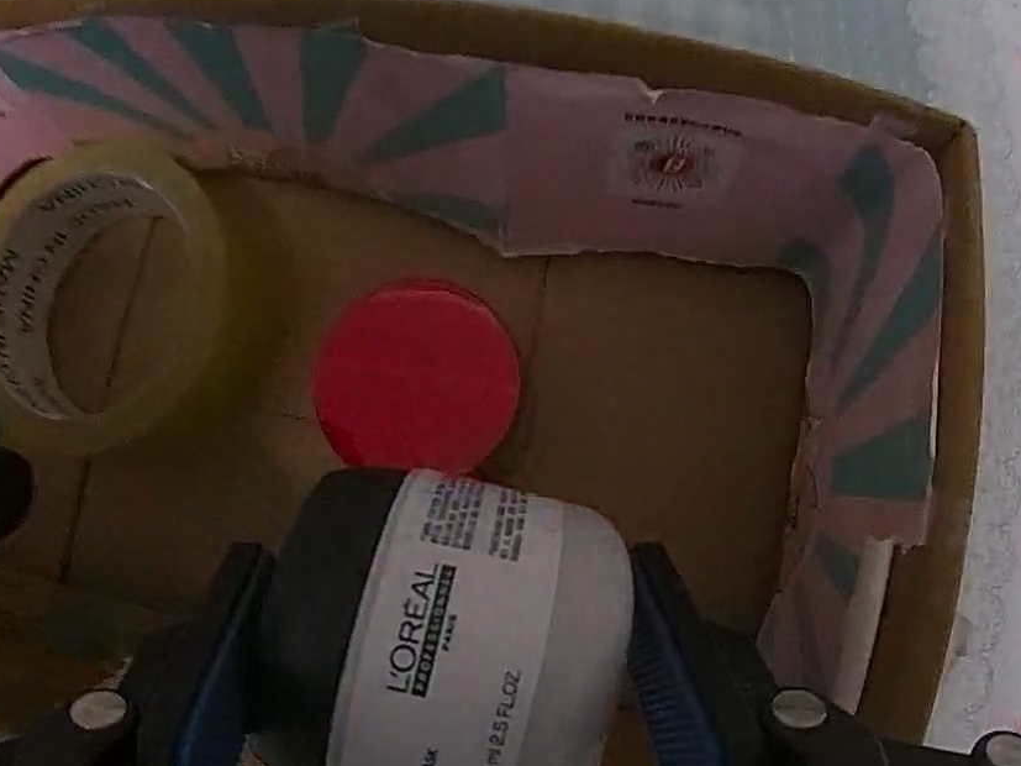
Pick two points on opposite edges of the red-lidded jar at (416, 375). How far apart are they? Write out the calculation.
Physical size ≈ 5.3 cm
Opposite edges: (311, 366), (521, 384)
Size in pixels = √((521 - 311)² + (384 - 366)²) = 211 px
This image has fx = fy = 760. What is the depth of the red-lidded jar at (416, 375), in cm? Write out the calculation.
Distance from the camera = focal length · physical size / size in pixels = 760 · 5.3 / 211 = 19.1 cm
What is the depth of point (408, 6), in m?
0.141
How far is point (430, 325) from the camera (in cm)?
18.7
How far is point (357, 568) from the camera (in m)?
0.098
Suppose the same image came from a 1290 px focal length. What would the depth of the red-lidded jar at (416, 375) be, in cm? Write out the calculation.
Distance from the camera = focal length · physical size / size in pixels = 1290 · 5.3 / 211 = 32.4 cm
